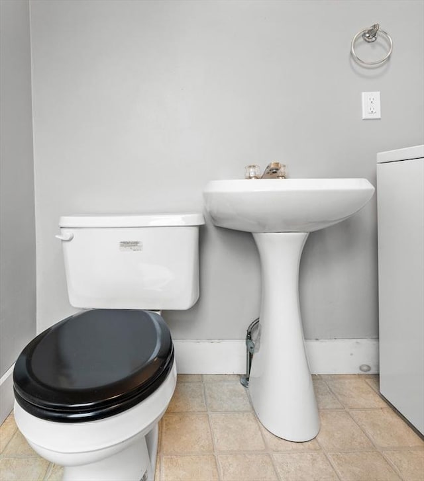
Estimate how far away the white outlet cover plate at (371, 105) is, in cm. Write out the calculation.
Opposite edges: (371, 91), (371, 119)
Real size: about 10.9 cm
Size in the image = 119 - 91 = 28 px
Focal length: about 350 px
Distance from the camera = focal length * real size / size in the image = 350 * 10.9 / 28 = 136.2 cm
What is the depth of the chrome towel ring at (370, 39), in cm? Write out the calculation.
Opposite edges: (373, 24), (373, 68)
Real size: about 16.8 cm
Size in the image = 68 - 24 = 44 px
Distance from the camera = focal length * real size / size in the image = 350 * 16.8 / 44 = 133.6 cm
